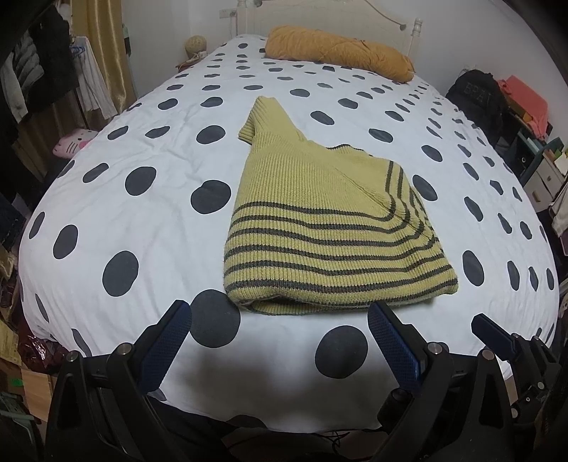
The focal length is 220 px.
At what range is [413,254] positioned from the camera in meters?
0.20

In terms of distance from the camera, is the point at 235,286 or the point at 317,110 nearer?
the point at 235,286

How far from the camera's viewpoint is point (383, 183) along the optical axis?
26.9 centimetres

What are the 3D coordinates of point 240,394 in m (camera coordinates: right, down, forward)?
(-0.039, 0.157, 0.177)

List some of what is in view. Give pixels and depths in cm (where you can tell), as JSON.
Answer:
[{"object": "orange pillow", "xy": [337, 53]}, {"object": "bed cover", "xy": [149, 220], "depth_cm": 26.7}, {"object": "sweater", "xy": [329, 227], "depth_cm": 20.1}]

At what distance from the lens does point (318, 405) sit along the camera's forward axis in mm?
175

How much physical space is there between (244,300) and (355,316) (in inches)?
4.86

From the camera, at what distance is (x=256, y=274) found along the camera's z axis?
16.9 centimetres

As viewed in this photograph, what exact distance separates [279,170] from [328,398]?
0.819 ft

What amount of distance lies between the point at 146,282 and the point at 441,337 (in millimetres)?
370

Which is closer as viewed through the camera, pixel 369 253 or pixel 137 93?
pixel 369 253

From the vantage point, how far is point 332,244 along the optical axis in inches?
7.64

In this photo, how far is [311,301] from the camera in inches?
6.81

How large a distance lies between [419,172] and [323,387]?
0.41 m

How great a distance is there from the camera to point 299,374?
18.8 centimetres

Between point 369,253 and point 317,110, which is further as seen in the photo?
point 317,110

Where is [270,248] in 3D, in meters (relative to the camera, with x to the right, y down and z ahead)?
(-0.007, 0.009, 0.181)

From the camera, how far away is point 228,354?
19.3 cm
